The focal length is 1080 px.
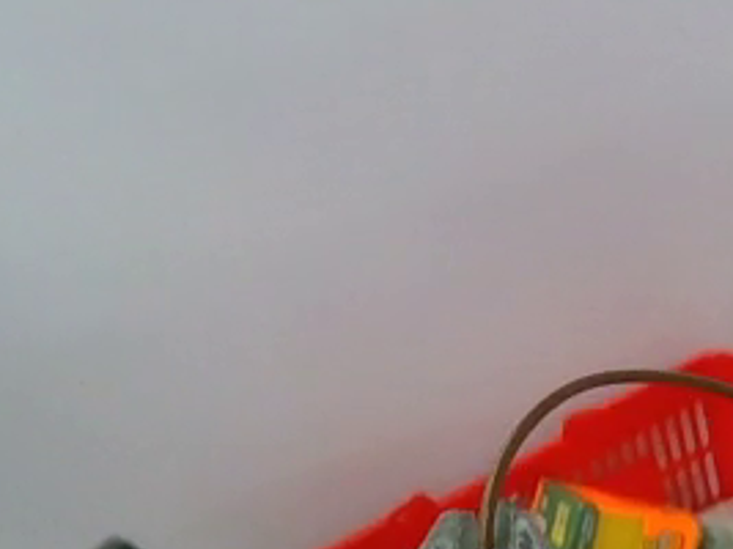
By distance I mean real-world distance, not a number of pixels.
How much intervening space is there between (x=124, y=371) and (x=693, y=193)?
453mm

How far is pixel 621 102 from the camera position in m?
0.81

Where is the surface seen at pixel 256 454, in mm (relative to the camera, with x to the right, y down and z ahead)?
(-80, 136, 816)

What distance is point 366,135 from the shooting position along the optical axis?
77.6 cm

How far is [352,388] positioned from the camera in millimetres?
820

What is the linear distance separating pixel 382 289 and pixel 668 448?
0.28 m

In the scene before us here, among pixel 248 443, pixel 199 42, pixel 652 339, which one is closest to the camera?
pixel 199 42

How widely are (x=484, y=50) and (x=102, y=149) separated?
0.27 metres

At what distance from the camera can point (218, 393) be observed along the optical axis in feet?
2.62

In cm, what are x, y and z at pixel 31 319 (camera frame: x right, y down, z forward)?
(-22.2, 3.3, 76.0)

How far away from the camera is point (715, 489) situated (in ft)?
2.94

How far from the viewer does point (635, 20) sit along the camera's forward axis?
2.620ft

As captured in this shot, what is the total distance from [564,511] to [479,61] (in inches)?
13.26

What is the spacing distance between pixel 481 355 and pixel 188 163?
0.859 feet

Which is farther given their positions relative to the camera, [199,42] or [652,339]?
[652,339]

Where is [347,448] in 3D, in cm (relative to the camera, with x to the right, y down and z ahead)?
(-1.3, 13.5, 83.2)

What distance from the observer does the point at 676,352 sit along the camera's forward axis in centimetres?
87.7

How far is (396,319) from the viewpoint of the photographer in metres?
0.81

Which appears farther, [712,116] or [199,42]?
[712,116]

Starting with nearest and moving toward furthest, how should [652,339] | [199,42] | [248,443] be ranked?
1. [199,42]
2. [248,443]
3. [652,339]

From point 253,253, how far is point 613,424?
31.5 centimetres

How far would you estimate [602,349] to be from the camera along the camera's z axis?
33.87 inches
